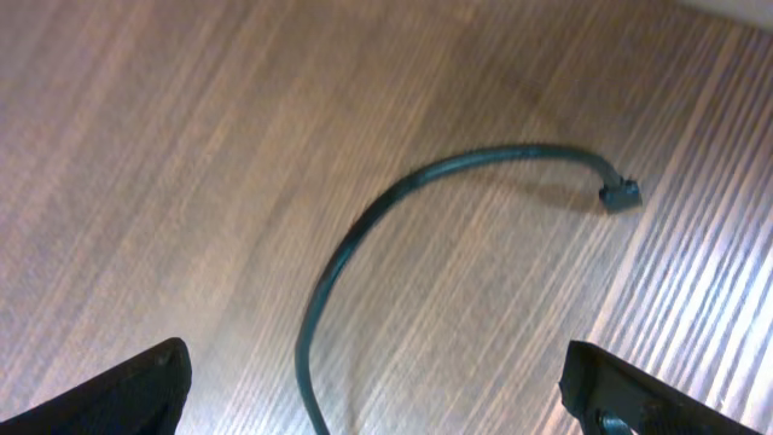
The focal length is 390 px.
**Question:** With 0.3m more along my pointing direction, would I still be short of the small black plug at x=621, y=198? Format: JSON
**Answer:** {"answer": false}

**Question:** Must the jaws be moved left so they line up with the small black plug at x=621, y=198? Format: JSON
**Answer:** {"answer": false}

